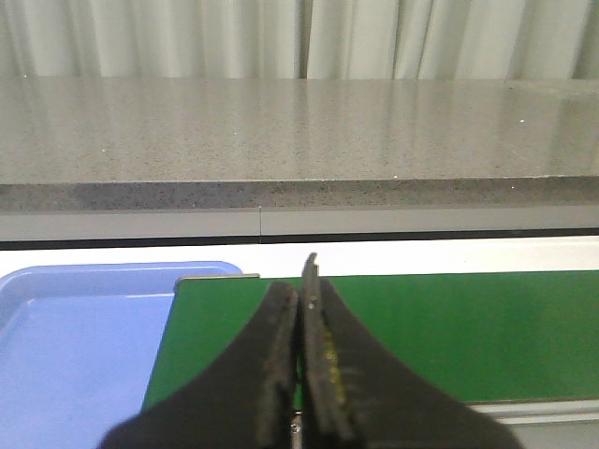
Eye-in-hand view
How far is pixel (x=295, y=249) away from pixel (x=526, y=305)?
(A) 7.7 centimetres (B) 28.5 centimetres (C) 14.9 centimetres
(B)
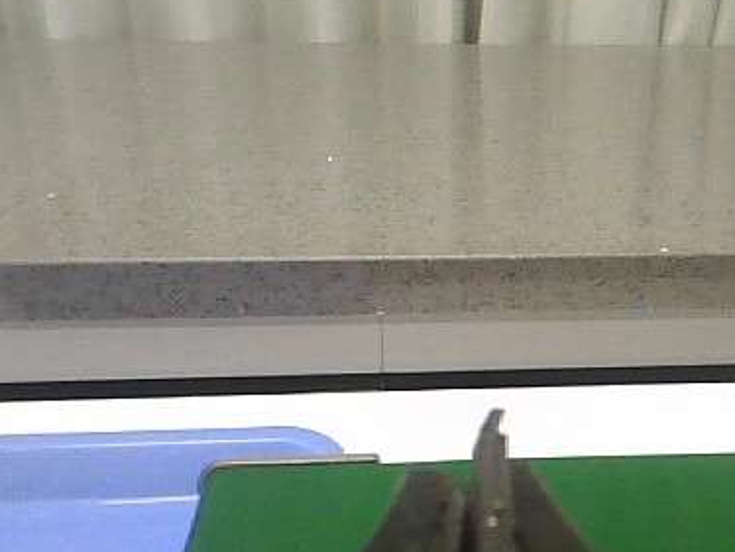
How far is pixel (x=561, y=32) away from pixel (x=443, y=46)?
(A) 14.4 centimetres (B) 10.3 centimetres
(A)
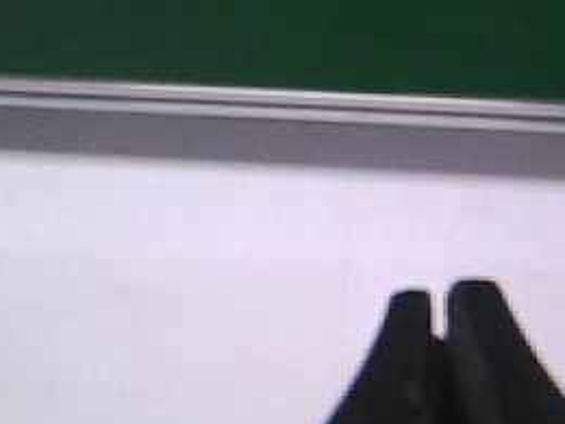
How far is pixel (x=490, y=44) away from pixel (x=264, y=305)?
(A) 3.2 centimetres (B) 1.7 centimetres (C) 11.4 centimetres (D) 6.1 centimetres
(C)
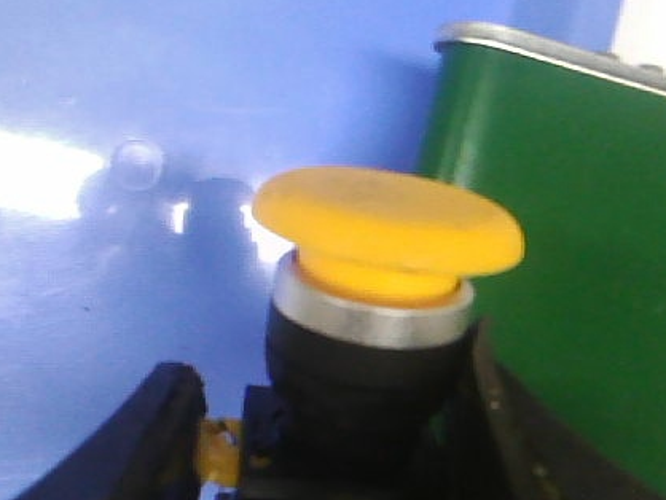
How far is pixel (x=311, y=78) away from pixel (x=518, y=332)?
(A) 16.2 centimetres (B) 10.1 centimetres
(B)
